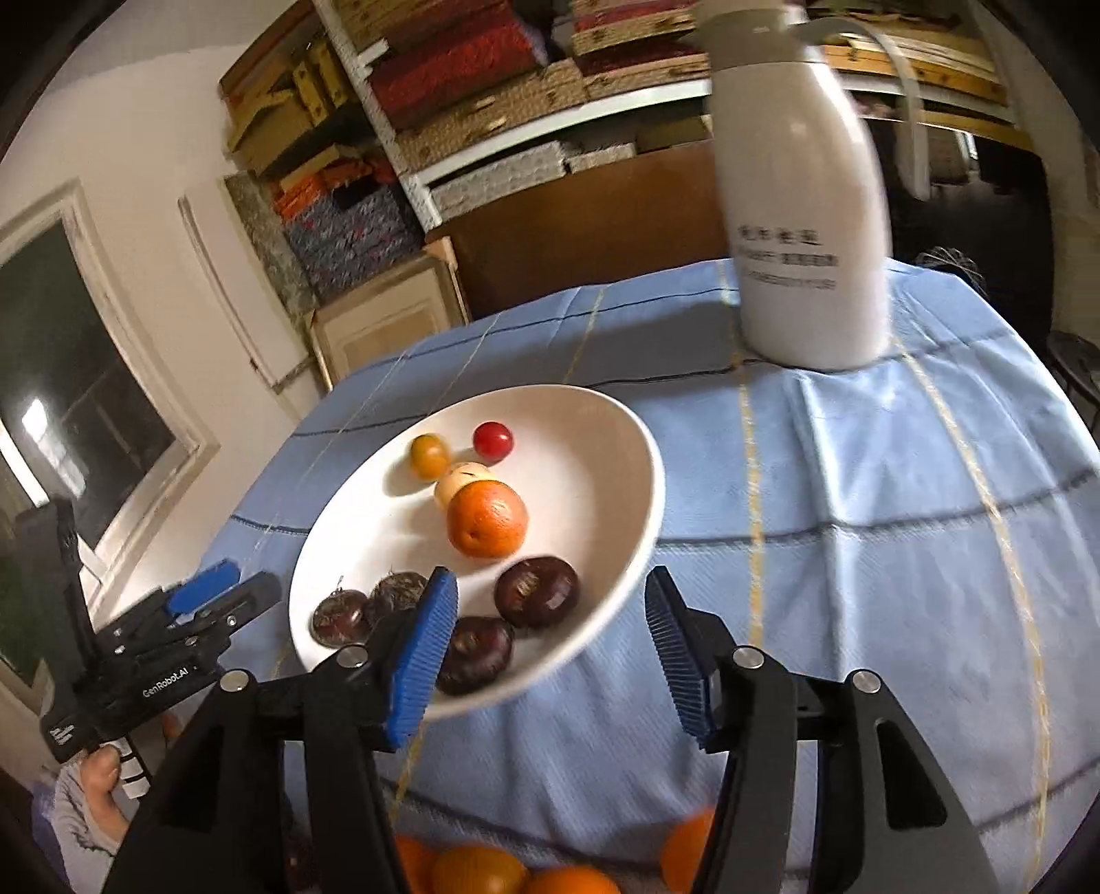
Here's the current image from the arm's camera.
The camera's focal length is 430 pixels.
Jaw opening for the red tomato at pixel column 493, row 441? [millimetres] Just the number.
Answer: 30
How far back from the lens is the tall white jug at pixel column 805, row 227? [millimetres] Just the number.
Answer: 211
How far would I have to move to get from the yellow tomato at pixel column 430, row 456 to the red tomato at pixel column 493, row 441 in a straight line? [millimetres] Just the number.
Answer: 53
closer one? the white plate at pixel column 606, row 441 / the chestnut at pixel column 475, row 654
Answer: chestnut
